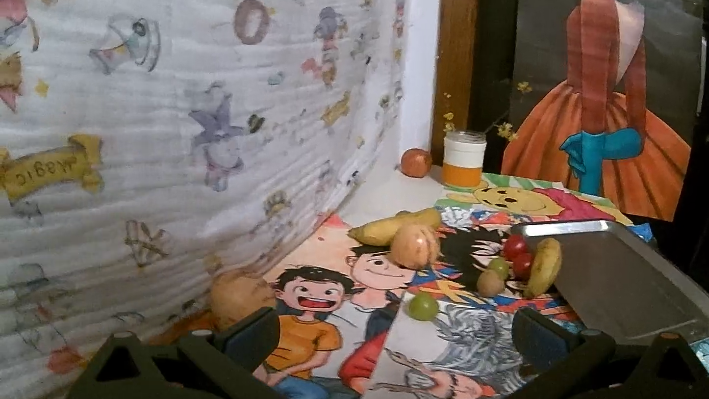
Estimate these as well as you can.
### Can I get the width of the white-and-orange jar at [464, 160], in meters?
I'd say 0.079 meters.

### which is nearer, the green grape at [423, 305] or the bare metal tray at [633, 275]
Closer: the green grape

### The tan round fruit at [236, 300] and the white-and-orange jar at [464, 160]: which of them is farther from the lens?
The white-and-orange jar is farther.

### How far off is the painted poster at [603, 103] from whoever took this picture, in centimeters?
The painted poster at [603, 103] sits about 85.1 centimeters away.

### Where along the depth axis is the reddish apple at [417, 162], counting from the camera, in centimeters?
Roughly 73.6 centimeters.

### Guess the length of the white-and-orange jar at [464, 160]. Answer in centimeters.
Roughly 11.4 centimeters at its longest.

